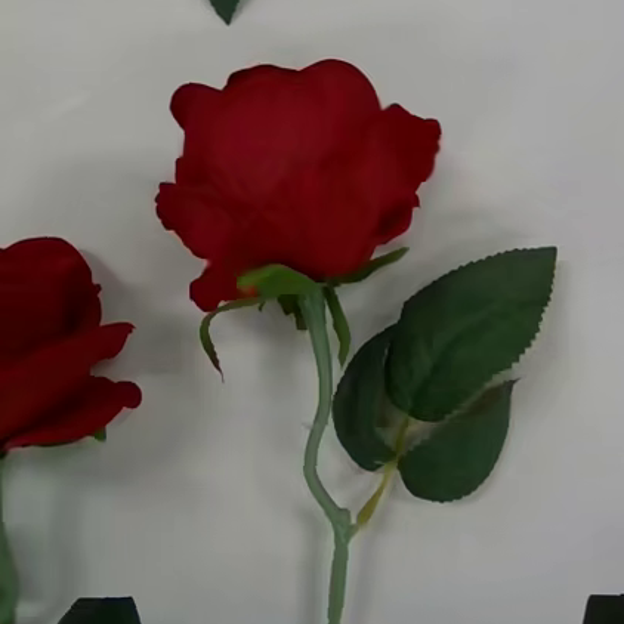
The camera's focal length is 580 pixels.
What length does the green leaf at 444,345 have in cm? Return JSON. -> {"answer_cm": 7.1}
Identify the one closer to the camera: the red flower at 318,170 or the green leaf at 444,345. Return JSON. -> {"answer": "red flower"}
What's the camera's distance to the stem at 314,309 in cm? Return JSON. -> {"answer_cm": 18.2}
